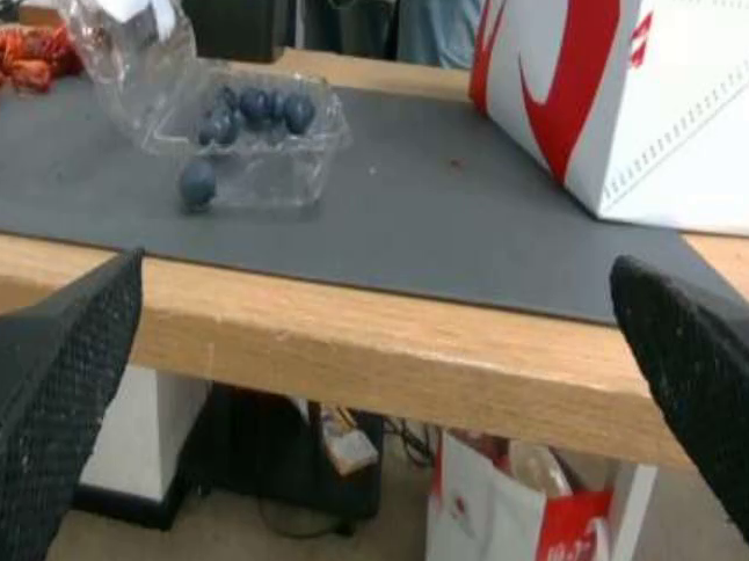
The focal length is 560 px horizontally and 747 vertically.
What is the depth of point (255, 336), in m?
0.21
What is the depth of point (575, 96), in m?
0.35
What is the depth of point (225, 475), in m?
1.18
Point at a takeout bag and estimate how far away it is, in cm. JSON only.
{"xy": [513, 555], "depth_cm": 91.0}
